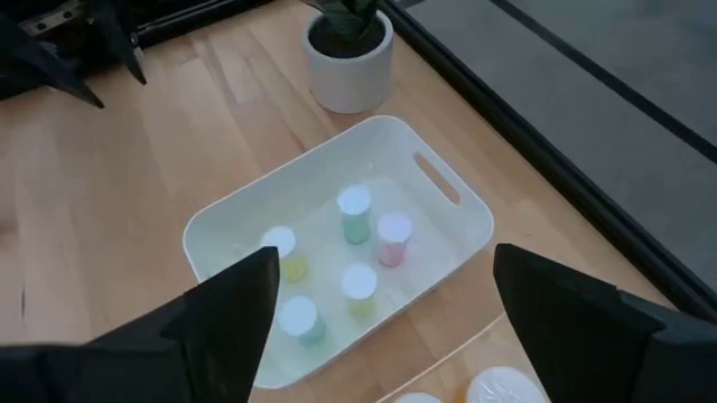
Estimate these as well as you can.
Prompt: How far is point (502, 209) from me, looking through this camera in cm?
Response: 34.5

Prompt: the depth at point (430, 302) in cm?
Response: 30.5

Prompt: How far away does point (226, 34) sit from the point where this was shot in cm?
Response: 49.1

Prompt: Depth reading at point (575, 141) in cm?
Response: 140.8

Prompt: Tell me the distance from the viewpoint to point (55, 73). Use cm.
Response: 27.2

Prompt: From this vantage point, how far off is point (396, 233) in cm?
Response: 27.1

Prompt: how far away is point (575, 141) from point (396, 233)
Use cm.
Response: 142.7

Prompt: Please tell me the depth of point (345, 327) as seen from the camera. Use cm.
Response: 29.7

